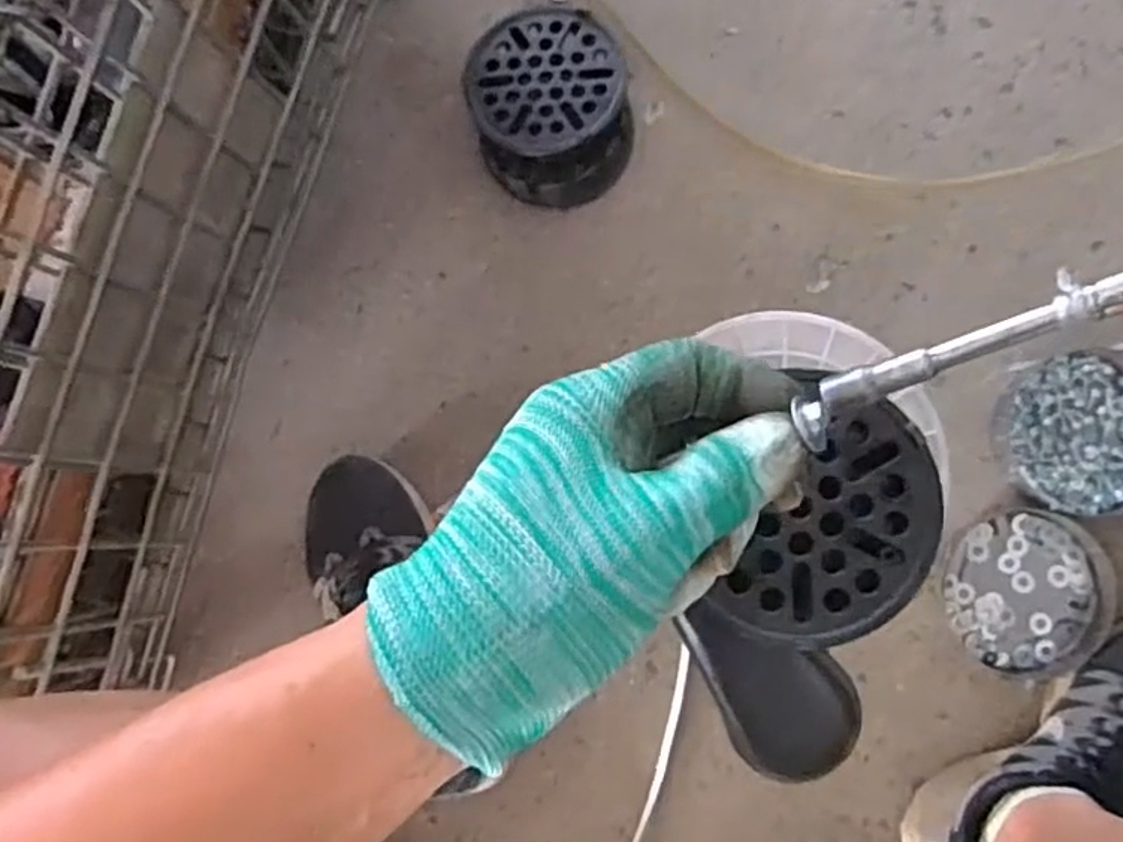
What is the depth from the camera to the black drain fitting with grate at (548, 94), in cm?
73.6
